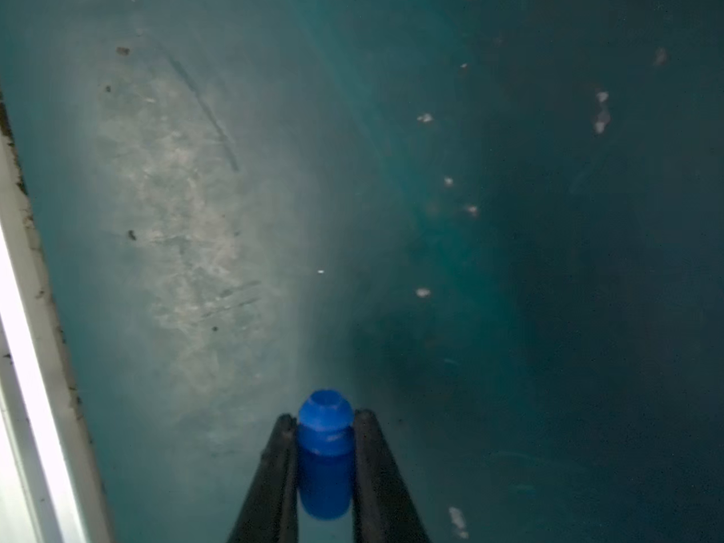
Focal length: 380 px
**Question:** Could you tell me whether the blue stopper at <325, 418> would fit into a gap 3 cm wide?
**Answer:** yes

